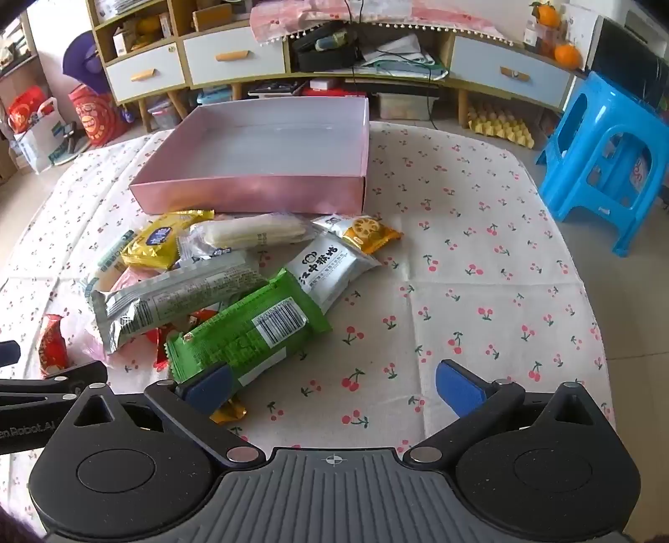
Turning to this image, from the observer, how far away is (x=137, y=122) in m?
1.115

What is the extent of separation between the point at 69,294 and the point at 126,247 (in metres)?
0.115

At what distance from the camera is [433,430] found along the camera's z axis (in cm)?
19.4

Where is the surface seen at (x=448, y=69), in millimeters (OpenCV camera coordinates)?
(379, -730, 805)

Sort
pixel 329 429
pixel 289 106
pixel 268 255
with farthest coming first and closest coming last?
pixel 289 106, pixel 268 255, pixel 329 429

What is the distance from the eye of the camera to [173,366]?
189 mm

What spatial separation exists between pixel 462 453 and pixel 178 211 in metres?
0.337

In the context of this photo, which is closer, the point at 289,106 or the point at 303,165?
the point at 303,165

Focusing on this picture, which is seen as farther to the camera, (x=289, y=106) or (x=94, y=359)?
(x=289, y=106)

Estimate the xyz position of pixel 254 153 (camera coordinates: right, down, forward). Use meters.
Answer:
(-0.105, -0.174, 0.367)

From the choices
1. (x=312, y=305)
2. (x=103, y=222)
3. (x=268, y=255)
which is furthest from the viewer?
(x=103, y=222)

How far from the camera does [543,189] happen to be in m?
0.775

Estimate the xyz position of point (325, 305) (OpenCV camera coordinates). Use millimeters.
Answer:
(-7, 13, 238)

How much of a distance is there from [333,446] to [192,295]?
142 mm

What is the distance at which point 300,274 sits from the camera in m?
0.255

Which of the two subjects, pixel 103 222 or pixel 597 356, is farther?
pixel 103 222

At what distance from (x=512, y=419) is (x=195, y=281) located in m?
0.207

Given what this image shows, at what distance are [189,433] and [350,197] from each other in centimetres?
24.8

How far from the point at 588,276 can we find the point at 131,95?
1.724 metres

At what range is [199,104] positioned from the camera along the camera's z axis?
3.409ft

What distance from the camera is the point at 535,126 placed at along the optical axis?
1089mm

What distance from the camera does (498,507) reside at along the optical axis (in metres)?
0.037

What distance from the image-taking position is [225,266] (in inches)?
8.89
